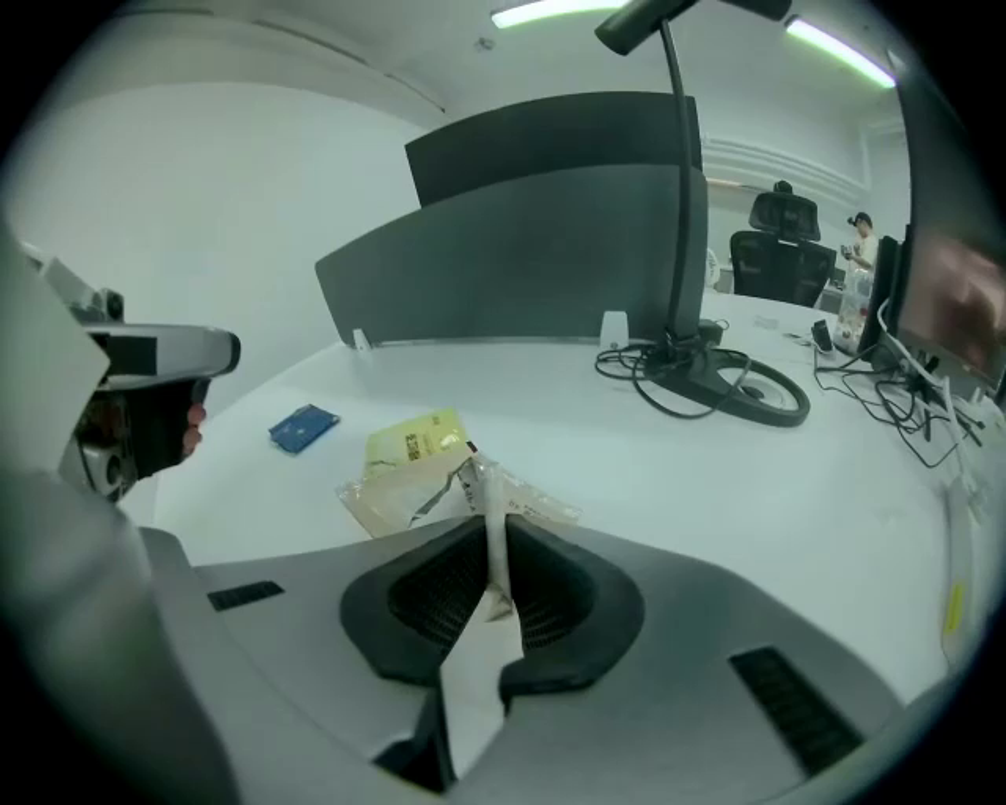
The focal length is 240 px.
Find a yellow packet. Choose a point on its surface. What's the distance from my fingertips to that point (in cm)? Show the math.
Where the fingertips would meet: at (484, 508), depth ≈ 10.7 cm
Yellow packet: at (414, 441), depth ≈ 21.7 cm
Ahead = object depth - fingertip depth = 21.7 - 10.7 = 11.0 cm
Right of the fingertips ≈ -7.4 cm
Down from the fingertips ≈ -1.1 cm
Straight-line distance = √(ahead² + right² + down²) = √(11.0² + (-7.4)² + (-1.1)²) = 13.3 cm
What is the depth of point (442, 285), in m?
0.40
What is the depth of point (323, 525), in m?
0.15
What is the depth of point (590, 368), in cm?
30.3
